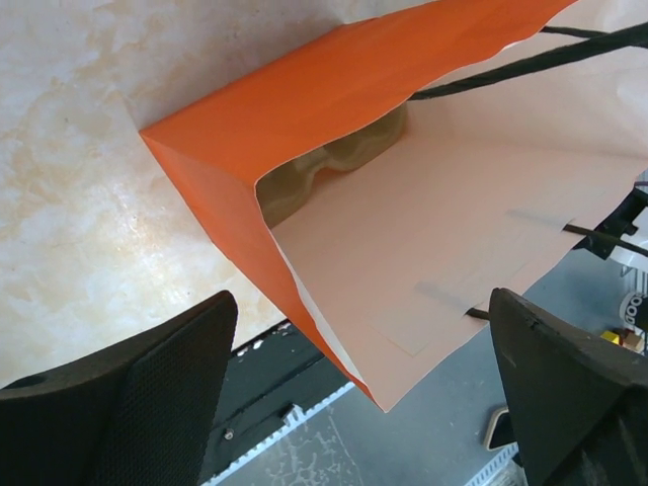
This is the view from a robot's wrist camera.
What depth does the camera see point (x=521, y=333) at? The depth of point (x=521, y=333) is 4.5 inches.
Let me know the depth of point (x=240, y=397). Seen from the camera, point (x=240, y=397) lies at a depth of 18.1 inches.
What's the depth to point (x=280, y=66)? From the lens, point (x=280, y=66) is about 13.4 inches away.
